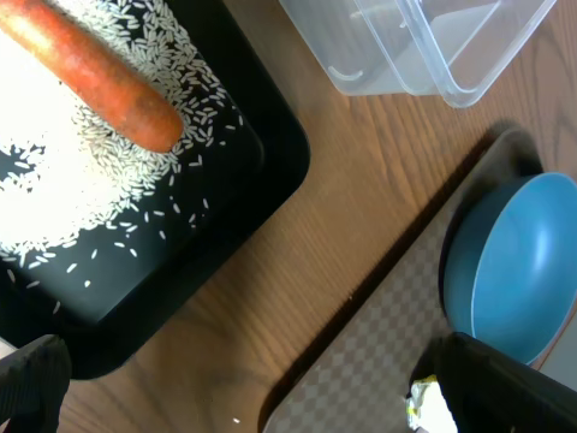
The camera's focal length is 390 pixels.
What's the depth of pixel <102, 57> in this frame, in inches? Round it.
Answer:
About 7 in
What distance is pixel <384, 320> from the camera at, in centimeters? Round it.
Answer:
About 35 cm
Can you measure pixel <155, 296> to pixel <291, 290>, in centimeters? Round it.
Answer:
About 11 cm
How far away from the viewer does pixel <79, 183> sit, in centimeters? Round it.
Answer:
About 20 cm
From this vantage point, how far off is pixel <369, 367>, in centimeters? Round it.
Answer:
About 36 cm
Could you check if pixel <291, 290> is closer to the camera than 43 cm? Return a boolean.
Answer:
True
